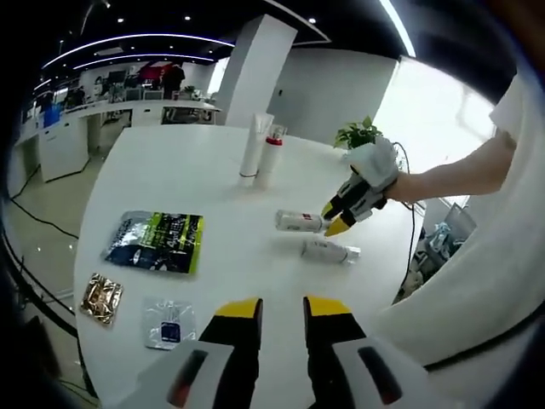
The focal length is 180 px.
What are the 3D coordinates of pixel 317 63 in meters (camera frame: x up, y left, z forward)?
(2.792, -0.670, 2.356)

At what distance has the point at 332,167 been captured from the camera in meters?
0.914

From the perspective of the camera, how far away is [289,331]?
0.619 feet

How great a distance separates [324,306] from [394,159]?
0.244 m

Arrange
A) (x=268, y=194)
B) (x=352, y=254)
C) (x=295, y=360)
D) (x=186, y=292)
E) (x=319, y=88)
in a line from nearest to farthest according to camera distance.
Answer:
(x=295, y=360) → (x=186, y=292) → (x=352, y=254) → (x=268, y=194) → (x=319, y=88)

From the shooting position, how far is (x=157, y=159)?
41.7 centimetres

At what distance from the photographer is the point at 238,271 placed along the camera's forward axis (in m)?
0.240

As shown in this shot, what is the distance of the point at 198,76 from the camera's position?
3.798 metres

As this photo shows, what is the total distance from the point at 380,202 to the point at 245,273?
244 mm

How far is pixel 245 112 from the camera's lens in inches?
98.31

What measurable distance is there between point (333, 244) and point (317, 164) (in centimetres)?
61.0

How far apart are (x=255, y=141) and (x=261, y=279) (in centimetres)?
28.2

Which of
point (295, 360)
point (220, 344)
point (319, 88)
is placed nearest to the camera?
point (220, 344)

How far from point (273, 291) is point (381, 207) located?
8.81 inches

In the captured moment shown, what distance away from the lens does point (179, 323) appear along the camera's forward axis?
0.151 meters

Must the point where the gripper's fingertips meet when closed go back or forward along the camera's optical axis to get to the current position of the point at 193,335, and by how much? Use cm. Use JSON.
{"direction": "forward", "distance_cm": 2.3}

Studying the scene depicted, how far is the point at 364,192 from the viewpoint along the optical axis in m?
0.301

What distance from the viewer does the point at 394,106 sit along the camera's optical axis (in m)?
1.804

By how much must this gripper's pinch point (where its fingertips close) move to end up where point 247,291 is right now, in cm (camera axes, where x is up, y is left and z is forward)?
(-4.8, 4.1, 9.4)

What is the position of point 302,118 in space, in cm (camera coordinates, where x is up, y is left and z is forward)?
(176.2, -39.9, 287.7)

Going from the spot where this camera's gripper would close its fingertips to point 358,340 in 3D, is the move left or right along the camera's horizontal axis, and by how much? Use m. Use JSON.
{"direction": "right", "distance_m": 0.036}

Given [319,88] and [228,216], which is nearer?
[228,216]

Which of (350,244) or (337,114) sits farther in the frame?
(337,114)

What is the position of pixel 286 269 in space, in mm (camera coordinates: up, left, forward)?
(-83, -9, 271)

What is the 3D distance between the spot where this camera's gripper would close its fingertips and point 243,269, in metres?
0.133

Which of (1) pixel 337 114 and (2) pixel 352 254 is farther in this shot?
(1) pixel 337 114

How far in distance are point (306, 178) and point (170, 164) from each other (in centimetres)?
44.8
